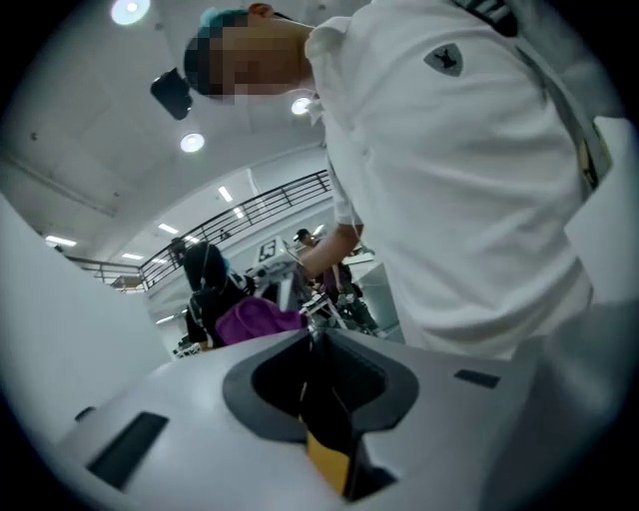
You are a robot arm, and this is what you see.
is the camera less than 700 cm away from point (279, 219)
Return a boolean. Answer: True
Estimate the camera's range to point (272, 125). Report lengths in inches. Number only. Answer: 161.0
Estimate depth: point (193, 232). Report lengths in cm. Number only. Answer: 375.7
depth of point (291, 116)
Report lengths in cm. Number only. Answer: 409.3
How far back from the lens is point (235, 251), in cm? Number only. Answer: 373.2
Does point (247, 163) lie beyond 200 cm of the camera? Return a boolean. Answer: True
